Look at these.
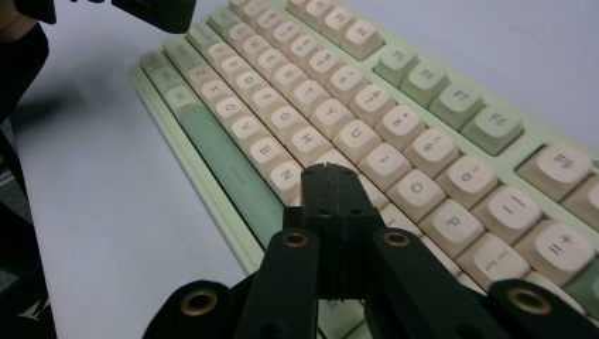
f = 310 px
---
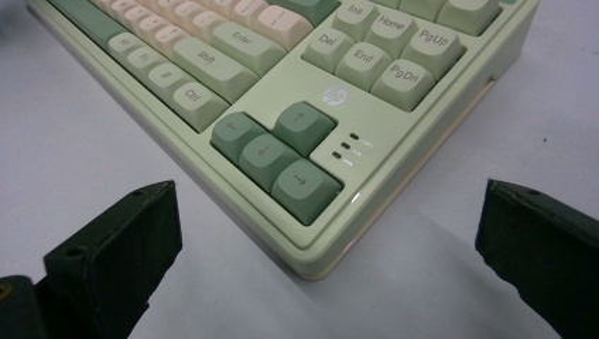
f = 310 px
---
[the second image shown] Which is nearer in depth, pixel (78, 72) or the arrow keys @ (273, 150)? arrow keys @ (273, 150)
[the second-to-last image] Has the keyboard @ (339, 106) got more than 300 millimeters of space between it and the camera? no
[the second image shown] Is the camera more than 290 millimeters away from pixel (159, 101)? no
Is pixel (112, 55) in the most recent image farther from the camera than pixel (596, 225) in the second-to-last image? yes
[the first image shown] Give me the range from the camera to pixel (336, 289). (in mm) 73
